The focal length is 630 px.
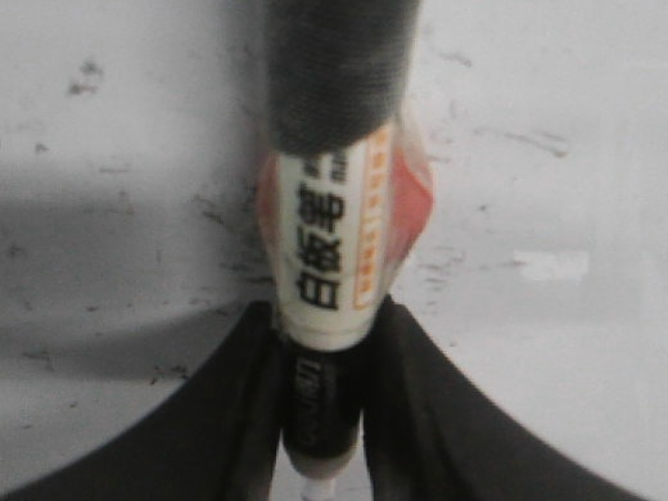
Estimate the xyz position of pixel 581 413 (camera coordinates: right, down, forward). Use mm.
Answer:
(58, 38, 152)

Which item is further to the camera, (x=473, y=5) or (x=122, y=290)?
(x=122, y=290)

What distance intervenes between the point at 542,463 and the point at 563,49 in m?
0.062

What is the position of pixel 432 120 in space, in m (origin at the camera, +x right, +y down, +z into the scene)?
(0.017, -0.022, 0.105)

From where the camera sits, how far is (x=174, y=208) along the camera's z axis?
0.374 ft

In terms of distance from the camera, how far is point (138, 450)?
0.070 meters

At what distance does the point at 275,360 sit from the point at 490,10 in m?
0.065

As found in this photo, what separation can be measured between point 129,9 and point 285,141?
0.110 ft

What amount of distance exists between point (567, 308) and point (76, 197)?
3.87 inches

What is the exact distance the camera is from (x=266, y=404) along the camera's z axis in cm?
9.6

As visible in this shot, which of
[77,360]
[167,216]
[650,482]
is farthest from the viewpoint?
[650,482]

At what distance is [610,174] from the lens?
11.2 centimetres

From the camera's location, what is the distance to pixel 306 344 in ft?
0.340

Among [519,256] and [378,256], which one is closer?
[378,256]

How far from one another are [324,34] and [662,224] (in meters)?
0.082

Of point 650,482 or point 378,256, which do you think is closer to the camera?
point 378,256

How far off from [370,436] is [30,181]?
0.242ft

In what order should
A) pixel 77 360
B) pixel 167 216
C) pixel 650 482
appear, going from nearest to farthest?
pixel 167 216 < pixel 77 360 < pixel 650 482

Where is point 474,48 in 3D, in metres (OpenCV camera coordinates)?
(0.022, -0.032, 0.097)

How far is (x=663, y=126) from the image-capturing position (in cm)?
10.6

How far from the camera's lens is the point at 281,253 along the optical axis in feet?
0.315

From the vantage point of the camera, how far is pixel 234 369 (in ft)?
0.305

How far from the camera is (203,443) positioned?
0.071 meters
